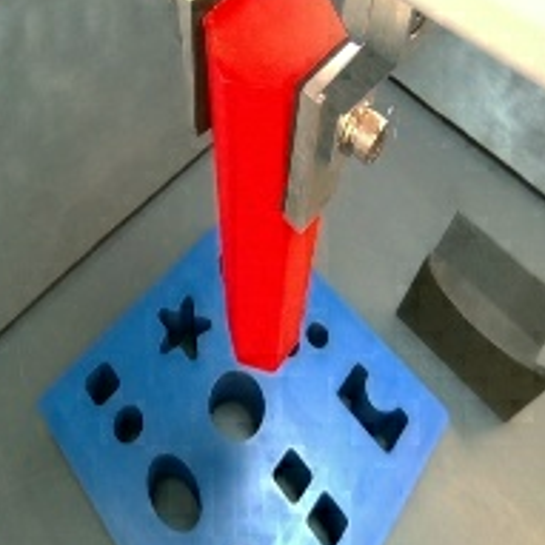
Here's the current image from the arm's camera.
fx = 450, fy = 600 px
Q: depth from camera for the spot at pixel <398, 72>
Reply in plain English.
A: Looks like 24.9 inches.
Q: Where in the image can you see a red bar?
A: <263, 161>
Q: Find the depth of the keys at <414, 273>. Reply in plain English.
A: I can't see the keys here.
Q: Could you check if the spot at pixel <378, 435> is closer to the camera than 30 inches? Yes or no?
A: Yes
